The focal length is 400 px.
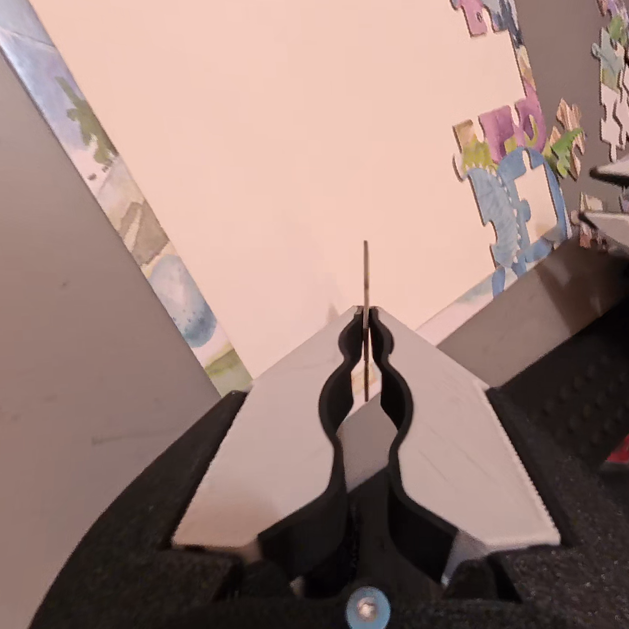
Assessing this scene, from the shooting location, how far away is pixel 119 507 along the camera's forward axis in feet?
0.239

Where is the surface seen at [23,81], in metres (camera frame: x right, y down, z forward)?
(-0.091, -0.074, 0.156)

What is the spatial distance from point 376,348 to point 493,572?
0.077m

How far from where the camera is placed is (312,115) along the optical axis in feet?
0.678

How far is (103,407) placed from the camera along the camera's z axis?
0.159 m

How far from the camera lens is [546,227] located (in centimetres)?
29.8

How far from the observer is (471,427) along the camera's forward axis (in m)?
0.079

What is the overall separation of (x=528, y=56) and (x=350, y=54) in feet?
0.543

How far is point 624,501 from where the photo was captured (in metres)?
0.257

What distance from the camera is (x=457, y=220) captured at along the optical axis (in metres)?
0.251

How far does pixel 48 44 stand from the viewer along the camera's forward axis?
161 millimetres

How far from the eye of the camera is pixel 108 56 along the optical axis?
0.553 ft

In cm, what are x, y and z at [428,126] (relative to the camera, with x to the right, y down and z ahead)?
(7.1, -11.0, 24.2)

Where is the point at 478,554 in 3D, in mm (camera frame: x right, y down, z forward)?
(26, 37, 56)
